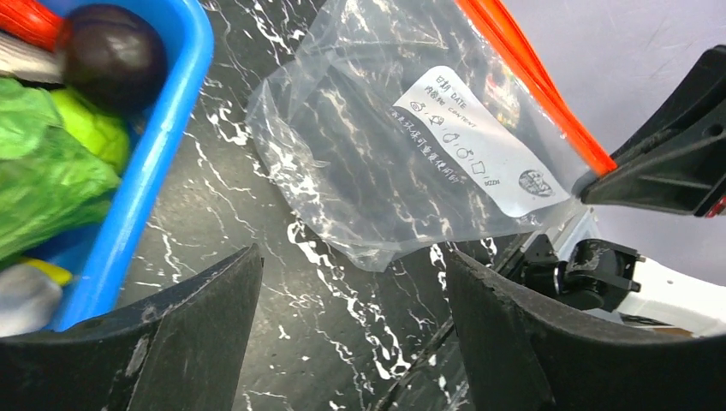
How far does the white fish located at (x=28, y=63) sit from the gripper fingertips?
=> 24.3 cm
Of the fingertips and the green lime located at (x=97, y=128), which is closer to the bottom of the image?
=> the fingertips
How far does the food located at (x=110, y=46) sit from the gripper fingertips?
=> 19.1 cm
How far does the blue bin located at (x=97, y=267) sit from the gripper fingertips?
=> 12.9 cm
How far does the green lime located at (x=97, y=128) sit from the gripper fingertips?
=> 20.3 cm
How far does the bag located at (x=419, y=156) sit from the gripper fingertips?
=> 17.9 cm
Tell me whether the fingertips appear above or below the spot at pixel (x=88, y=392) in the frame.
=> above
